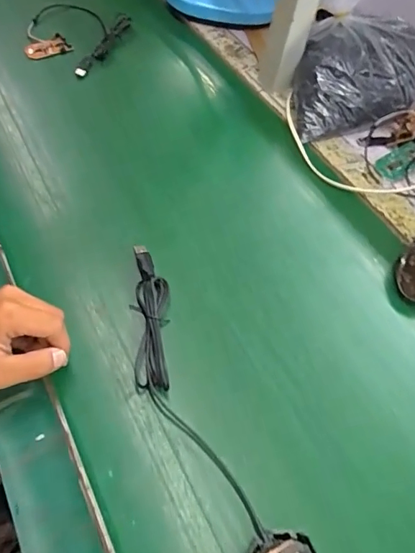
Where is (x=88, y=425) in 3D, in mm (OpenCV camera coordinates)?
(-101, 120, 400)

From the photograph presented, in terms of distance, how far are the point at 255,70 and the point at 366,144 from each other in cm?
19.9

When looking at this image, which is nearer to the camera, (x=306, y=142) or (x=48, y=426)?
(x=48, y=426)

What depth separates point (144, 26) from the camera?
70.2cm

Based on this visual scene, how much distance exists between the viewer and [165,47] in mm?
696

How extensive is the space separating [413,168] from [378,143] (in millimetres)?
59

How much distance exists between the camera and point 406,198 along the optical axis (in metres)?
0.562

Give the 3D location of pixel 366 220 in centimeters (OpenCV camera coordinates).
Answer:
(22.0, -8.2, 64.3)

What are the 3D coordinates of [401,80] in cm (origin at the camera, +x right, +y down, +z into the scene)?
(25.7, -26.2, 58.4)

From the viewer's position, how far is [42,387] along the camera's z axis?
15.91 inches

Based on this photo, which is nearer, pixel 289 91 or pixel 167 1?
pixel 289 91

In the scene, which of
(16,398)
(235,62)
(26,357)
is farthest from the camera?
(235,62)

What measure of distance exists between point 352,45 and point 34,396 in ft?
1.850

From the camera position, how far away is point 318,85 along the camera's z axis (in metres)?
0.587

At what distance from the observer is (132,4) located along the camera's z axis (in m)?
0.712

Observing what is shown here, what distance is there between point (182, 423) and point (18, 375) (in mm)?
147

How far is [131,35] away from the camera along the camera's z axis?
68.6cm

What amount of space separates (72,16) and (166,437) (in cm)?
68.1

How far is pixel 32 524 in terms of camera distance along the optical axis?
364 millimetres

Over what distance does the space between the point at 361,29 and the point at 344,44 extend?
5.5cm

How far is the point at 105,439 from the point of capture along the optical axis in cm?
39.7

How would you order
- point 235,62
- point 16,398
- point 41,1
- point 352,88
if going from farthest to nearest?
point 41,1, point 235,62, point 352,88, point 16,398

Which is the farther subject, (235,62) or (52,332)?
(235,62)
